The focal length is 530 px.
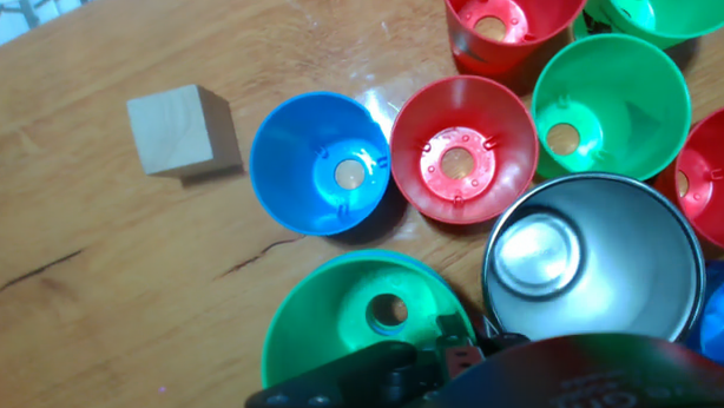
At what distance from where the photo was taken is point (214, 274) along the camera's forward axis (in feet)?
1.269

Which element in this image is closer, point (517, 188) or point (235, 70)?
point (517, 188)

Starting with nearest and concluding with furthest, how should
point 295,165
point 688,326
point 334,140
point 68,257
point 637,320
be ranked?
point 688,326
point 637,320
point 295,165
point 334,140
point 68,257

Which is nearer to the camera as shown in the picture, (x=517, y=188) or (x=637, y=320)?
(x=637, y=320)

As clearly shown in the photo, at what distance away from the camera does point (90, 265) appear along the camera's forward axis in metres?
0.398

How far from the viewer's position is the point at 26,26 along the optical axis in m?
0.405

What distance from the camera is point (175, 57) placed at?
0.390 m

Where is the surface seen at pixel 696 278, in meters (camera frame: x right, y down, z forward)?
(0.143, 0.032, 0.226)

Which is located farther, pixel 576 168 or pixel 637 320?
pixel 576 168

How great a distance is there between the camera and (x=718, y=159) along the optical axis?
0.334 meters

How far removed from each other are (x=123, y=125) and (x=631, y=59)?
337mm

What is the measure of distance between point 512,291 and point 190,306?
228 mm

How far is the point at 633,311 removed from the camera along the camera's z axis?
270 millimetres

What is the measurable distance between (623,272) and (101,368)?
360 mm

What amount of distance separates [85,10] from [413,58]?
244 millimetres

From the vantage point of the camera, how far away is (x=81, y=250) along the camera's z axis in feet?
1.310

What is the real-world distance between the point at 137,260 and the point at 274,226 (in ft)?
0.344

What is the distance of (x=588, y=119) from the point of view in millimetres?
355

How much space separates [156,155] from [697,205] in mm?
350

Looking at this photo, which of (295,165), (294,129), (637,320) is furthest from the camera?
(295,165)

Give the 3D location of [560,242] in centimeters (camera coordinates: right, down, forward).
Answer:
(13.3, 2.6, 35.5)

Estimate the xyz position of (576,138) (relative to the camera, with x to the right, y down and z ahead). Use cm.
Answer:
(14.4, -4.4, 35.7)

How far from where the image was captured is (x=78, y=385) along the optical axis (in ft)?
1.308
